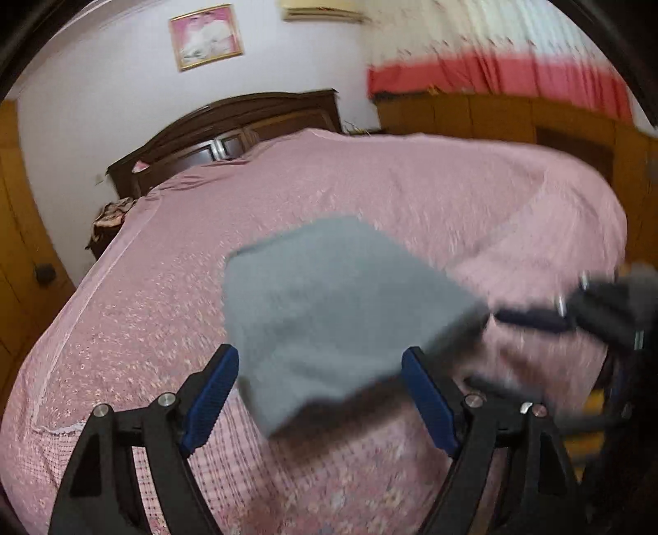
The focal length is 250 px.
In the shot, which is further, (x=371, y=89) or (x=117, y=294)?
(x=371, y=89)

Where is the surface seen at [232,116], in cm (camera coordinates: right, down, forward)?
(-66.0, -123.4, 155.2)

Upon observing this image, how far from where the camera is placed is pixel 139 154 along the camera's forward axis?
1354 mm

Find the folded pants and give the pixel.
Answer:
(329,305)

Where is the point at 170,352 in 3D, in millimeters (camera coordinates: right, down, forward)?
(-145, 71, 209)

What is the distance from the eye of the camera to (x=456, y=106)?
4.041 ft

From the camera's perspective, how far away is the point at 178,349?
21.0 cm

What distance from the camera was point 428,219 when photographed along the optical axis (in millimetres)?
307

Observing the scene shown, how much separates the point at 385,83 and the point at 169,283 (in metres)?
2.32

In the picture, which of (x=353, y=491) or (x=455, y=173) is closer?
(x=353, y=491)

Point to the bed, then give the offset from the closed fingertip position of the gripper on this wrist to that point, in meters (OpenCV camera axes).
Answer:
(164, 312), offset (-0.190, 0.006, 0.137)

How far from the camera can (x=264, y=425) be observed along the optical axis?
114 mm

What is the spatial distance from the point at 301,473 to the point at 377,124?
254.6 cm

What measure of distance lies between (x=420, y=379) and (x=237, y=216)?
0.48 metres

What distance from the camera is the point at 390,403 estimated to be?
0.14 m

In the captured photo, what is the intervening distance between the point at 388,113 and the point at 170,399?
2424 millimetres

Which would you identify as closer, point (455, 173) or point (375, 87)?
point (455, 173)

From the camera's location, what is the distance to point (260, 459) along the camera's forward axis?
120mm

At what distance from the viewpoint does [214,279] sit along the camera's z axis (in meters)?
0.30
